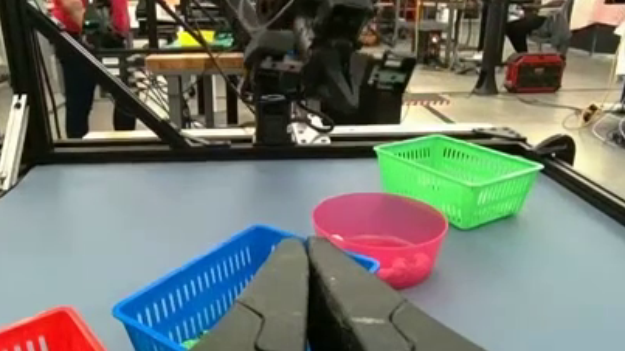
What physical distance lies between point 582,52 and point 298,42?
479.6cm

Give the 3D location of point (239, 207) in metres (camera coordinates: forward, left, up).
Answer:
(0.594, 0.088, -0.038)

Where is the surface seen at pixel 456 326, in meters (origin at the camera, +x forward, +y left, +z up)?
(0.387, -0.106, -0.113)

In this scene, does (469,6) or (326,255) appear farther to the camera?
(469,6)

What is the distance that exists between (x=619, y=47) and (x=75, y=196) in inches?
173.87

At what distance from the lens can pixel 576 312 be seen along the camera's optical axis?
1.342 feet

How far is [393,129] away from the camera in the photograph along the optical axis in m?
0.846

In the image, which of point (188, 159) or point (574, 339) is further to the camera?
point (188, 159)

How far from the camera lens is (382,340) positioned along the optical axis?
0.065 meters

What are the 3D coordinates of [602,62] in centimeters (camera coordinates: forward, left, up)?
(457.8, -242.5, 94.7)

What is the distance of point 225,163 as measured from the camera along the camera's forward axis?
751 mm

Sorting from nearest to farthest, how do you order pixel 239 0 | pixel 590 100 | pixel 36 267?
pixel 36 267 → pixel 239 0 → pixel 590 100

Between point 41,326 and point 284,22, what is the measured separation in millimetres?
449

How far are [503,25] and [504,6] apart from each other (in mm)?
132

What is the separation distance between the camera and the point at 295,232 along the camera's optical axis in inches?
20.99

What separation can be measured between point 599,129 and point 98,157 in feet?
12.693

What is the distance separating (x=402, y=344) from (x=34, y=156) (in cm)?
78.6

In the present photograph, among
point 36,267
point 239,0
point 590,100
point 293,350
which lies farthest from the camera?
point 590,100

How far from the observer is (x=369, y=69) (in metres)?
0.559

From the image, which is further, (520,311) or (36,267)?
(36,267)

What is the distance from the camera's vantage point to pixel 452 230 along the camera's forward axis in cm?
54.5

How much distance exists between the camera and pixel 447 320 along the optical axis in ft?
1.290

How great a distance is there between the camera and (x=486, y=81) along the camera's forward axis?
161.28 inches
